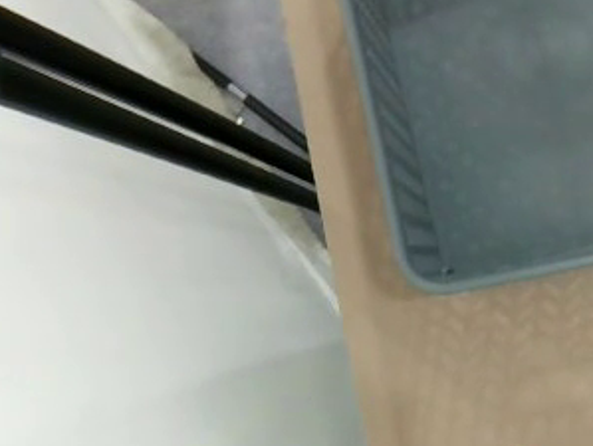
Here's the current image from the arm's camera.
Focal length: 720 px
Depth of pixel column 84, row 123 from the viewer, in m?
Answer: It's roughly 0.430 m from the lens.
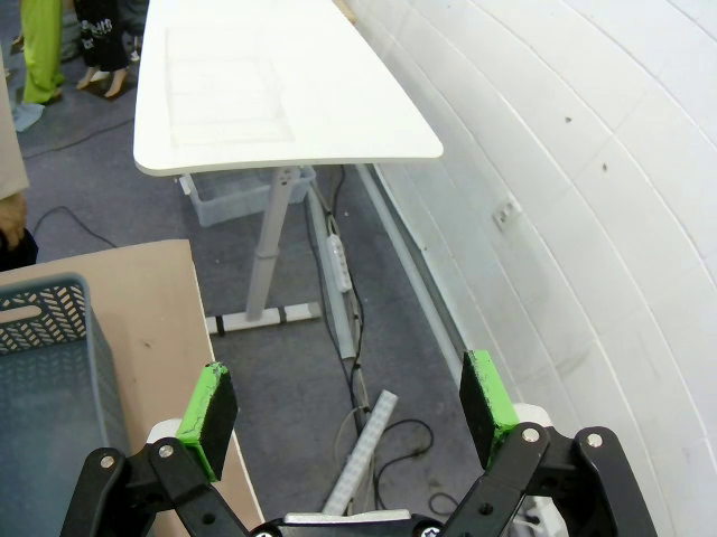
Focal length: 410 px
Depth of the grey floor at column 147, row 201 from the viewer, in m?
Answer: It's roughly 1.567 m from the lens.
